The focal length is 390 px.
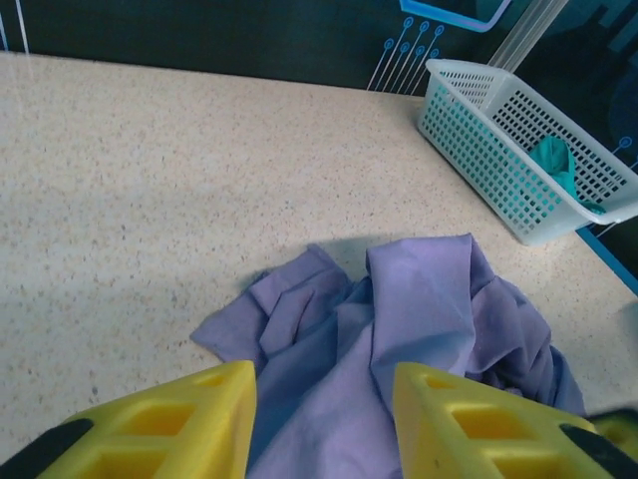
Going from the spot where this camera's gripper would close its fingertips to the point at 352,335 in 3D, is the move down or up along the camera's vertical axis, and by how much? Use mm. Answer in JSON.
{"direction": "down", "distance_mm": 29}

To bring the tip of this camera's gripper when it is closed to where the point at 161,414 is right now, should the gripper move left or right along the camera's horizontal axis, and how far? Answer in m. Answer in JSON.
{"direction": "left", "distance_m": 0.031}

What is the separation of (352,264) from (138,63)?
383 millimetres

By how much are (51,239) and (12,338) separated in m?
0.09

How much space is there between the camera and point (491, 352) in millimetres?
327

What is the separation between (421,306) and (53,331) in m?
0.26

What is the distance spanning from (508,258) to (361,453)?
0.39 meters

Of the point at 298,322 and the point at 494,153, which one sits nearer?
the point at 298,322

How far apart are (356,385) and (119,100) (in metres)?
0.41

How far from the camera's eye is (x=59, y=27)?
0.43 metres

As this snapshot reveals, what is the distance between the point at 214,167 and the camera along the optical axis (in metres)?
0.43

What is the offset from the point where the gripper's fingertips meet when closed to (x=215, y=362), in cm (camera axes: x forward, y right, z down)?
(20.1, -8.0, 6.0)

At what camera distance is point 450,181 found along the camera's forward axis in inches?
23.50

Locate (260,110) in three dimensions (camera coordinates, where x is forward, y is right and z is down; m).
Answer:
(0.533, -0.080, -0.177)

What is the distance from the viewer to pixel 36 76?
1.372 ft

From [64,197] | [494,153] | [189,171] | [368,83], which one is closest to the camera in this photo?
[64,197]

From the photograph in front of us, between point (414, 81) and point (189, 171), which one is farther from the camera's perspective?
point (414, 81)

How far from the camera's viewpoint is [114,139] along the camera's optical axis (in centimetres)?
40.1

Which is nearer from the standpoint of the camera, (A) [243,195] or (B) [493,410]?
(B) [493,410]

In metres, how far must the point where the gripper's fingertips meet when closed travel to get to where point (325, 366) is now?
0.18

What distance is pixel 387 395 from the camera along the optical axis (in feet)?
0.74

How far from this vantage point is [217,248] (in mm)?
361

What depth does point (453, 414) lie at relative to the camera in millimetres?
68

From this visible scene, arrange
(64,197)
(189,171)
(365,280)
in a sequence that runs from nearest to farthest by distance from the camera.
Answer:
(365,280)
(64,197)
(189,171)

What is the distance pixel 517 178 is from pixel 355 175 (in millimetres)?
217

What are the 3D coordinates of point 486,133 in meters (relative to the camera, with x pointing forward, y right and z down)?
(0.533, 0.232, -0.146)

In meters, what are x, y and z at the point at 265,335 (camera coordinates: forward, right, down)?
(0.302, -0.041, 0.075)
